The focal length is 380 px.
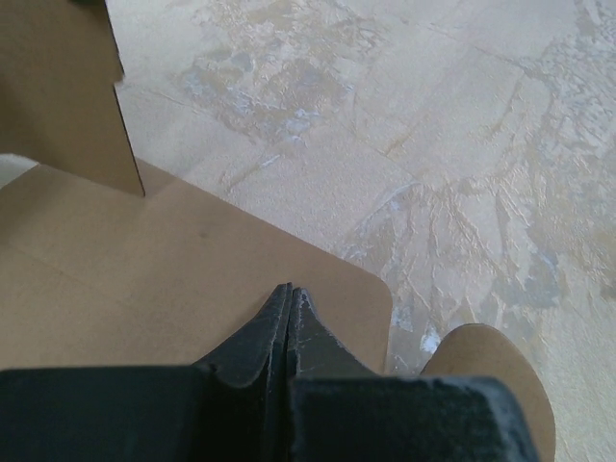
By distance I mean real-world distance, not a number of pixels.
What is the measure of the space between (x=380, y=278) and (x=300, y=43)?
159 millimetres

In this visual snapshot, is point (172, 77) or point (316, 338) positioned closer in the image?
point (316, 338)

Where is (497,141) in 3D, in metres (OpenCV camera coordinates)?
(0.110, -0.055, 0.224)

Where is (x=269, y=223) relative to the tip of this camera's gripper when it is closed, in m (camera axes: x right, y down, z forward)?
(-0.012, -0.029, 0.021)

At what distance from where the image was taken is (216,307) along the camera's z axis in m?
0.14

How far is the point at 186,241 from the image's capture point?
0.502 feet

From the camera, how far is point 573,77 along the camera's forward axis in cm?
27.5

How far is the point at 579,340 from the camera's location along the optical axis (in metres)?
0.17

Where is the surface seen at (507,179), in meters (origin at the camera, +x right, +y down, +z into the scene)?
(0.110, -0.031, 0.211)

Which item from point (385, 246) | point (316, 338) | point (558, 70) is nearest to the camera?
point (316, 338)

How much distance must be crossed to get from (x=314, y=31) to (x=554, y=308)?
0.21 meters

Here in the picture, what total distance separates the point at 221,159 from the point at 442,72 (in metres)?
0.16

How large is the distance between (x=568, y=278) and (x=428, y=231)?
75 mm

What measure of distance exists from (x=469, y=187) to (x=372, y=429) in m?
0.19

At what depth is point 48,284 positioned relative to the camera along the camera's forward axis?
13.5cm

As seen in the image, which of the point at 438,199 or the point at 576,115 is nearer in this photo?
the point at 438,199

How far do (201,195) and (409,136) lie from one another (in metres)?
0.12

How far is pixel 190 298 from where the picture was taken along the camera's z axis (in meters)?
0.14

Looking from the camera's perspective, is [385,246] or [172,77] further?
[172,77]

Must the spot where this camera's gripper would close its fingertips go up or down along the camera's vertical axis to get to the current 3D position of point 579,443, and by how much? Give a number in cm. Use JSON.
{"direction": "down", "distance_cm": 5.9}

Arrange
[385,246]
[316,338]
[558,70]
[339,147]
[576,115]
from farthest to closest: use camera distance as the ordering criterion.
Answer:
1. [558,70]
2. [576,115]
3. [339,147]
4. [385,246]
5. [316,338]

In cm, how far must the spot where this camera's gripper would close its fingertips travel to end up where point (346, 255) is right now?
3.4

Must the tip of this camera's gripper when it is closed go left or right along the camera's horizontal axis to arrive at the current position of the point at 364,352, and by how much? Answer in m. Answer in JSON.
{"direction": "right", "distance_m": 0.027}

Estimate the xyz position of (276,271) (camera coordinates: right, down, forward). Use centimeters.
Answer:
(-1.5, 1.5, 15.4)

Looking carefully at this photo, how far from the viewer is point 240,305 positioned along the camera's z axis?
14.5 centimetres

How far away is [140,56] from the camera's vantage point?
20.3 cm

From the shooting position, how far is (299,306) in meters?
0.12
